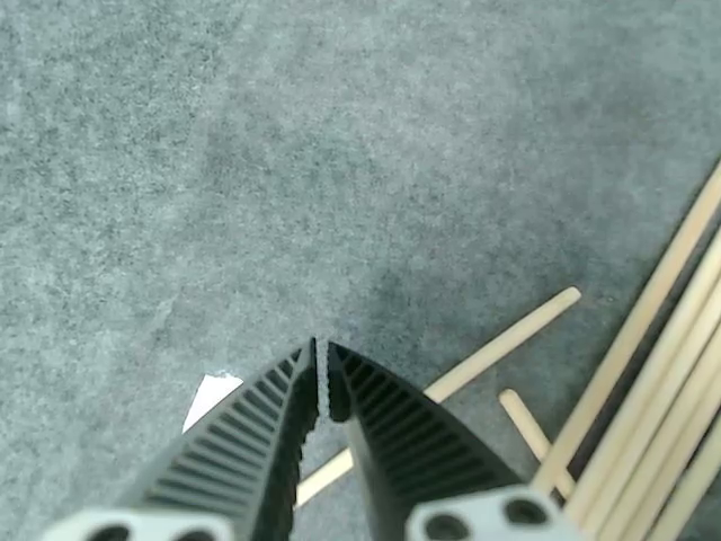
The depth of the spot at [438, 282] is 15.7 cm.
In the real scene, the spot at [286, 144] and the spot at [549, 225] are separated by 8.5 cm, point to point.
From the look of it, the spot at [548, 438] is 15.4 cm from the camera.
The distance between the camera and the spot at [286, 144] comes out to 16.1 cm.
